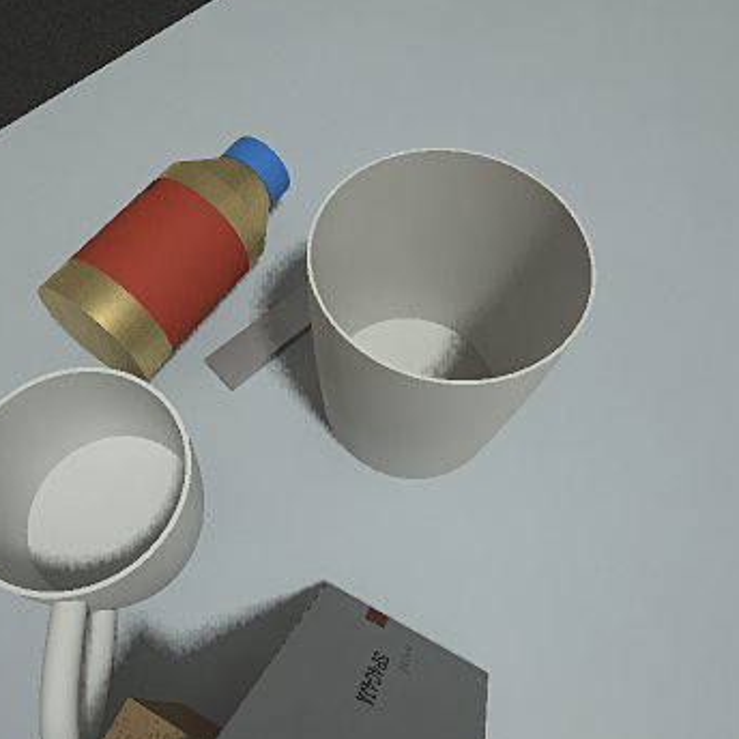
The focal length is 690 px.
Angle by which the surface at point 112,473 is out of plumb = 90°
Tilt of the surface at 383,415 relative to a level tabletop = 87°
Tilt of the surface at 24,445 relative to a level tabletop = 86°
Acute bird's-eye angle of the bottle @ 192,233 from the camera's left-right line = 57°
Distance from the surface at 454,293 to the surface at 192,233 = 10 centimeters
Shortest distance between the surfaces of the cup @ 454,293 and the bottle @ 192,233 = 4 centimeters
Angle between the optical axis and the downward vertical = 27°
